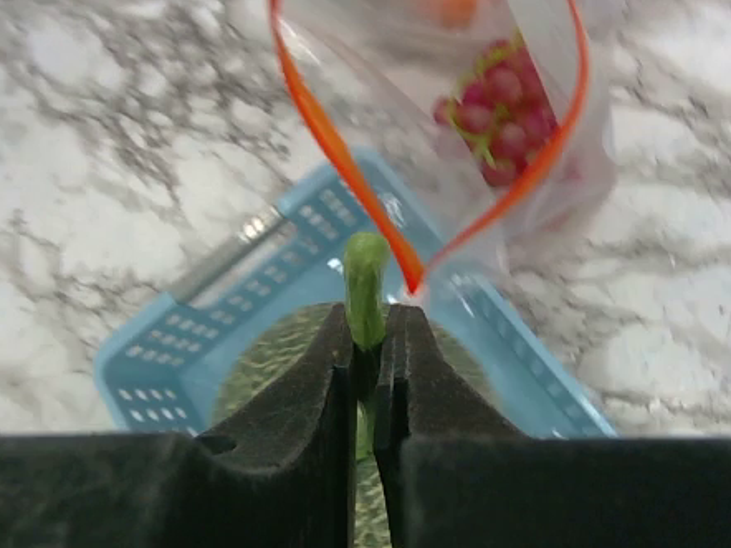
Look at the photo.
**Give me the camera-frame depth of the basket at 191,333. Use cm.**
42.1cm

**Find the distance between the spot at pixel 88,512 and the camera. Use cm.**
3.3cm

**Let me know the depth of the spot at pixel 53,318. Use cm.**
49.9cm

